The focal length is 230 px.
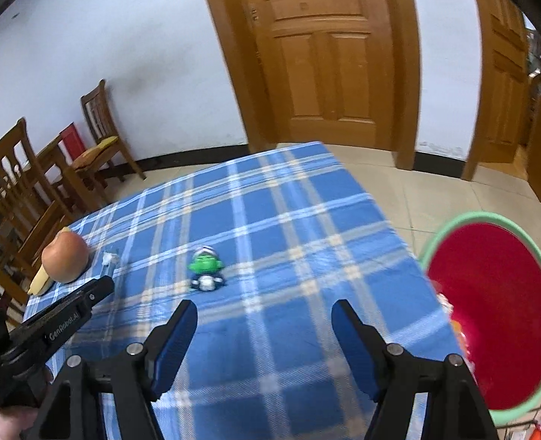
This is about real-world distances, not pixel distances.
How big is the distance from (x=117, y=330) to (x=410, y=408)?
0.233 meters

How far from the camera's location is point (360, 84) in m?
1.097

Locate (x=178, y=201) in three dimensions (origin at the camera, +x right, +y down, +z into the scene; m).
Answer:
(-0.124, -0.027, 0.298)

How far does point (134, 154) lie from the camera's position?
1.645 meters

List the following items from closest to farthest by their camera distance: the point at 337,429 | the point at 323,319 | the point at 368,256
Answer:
the point at 337,429, the point at 323,319, the point at 368,256

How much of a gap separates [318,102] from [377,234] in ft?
4.325

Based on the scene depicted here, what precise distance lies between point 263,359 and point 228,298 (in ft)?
0.198

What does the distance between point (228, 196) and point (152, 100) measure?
144.0 centimetres

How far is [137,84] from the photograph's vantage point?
3.830 feet

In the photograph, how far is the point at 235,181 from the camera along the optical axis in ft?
1.000

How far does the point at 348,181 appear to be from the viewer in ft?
0.872

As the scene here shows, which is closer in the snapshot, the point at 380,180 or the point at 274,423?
the point at 274,423

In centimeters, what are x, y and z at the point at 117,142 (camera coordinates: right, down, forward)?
(-110.6, -60.4, 136.0)

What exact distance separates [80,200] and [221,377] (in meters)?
1.411

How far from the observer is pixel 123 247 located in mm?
254

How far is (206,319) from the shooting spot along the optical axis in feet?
0.553

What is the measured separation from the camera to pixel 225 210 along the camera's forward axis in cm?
26.5

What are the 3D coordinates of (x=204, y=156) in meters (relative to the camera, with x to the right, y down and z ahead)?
(-0.453, -0.448, 1.523)

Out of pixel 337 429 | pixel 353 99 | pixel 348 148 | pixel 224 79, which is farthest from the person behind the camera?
pixel 348 148

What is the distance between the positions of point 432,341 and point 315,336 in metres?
0.092

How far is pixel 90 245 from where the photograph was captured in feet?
0.902

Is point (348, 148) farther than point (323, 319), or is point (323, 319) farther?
point (348, 148)
